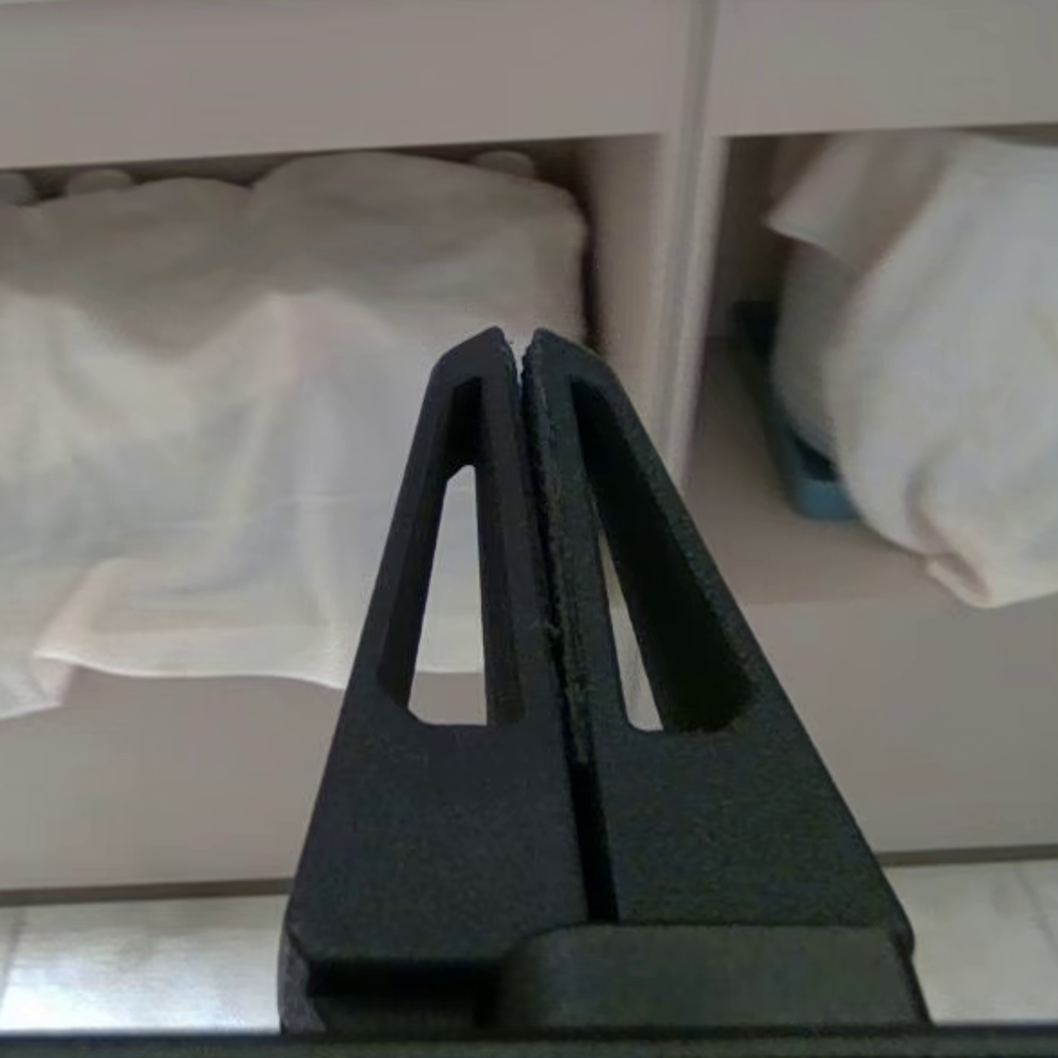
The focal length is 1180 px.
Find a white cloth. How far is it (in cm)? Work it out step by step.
Position in the image: (45, 415)
Endpoints: (107, 192), (165, 675)
Size in pixels = √((165 − 107)² + (675 − 192)²) = 486 px
Actual size ≈ 37.7 cm
Depth = focal length × actual size / size in pixels = 1180 × 37.7 / 486 = 91.5 cm
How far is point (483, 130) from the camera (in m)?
0.630
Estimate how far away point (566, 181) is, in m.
0.951
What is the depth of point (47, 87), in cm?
60.4
